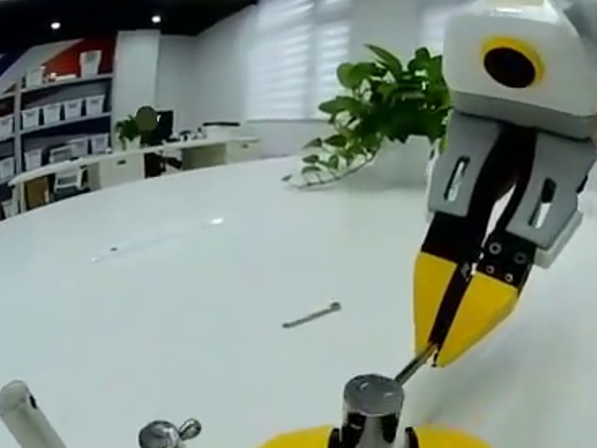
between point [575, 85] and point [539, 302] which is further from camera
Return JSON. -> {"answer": "point [539, 302]"}
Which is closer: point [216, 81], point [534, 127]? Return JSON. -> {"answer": "point [534, 127]"}
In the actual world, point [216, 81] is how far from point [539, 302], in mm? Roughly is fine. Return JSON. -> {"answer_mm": 5133}
